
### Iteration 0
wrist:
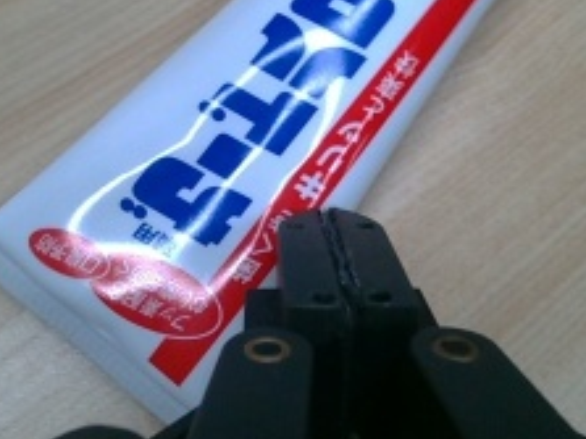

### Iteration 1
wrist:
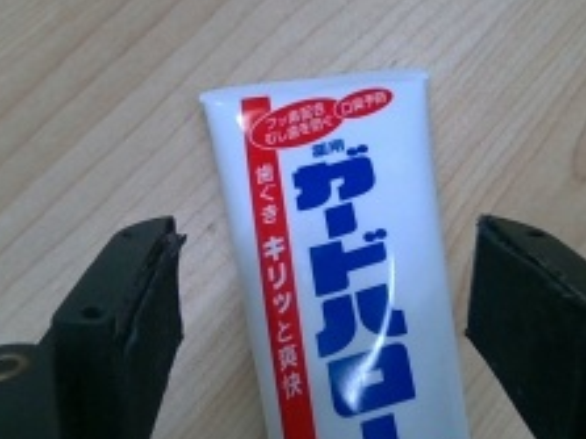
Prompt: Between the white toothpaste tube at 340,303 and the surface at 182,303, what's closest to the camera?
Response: the white toothpaste tube at 340,303

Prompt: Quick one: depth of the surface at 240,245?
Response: approximately 13.7 cm

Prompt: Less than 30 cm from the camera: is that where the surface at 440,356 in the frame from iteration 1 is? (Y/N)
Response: Y

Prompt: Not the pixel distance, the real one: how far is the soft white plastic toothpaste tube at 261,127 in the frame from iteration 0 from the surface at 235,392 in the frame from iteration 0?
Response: approximately 7.2 cm

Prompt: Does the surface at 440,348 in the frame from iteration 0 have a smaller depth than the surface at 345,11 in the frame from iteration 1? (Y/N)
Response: Y

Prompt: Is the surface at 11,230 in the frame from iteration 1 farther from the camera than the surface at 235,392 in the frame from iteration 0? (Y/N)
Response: Y

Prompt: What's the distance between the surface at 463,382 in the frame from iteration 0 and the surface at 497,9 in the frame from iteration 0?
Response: approximately 12.3 cm

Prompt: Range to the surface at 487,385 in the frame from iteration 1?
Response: approximately 14.8 cm

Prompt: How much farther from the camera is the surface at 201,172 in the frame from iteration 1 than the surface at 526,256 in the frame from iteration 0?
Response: 2.2 cm

